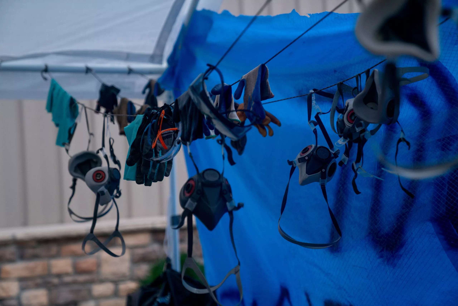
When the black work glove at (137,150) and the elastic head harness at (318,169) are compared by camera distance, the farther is the black work glove.
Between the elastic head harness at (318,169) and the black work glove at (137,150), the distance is 52 cm.
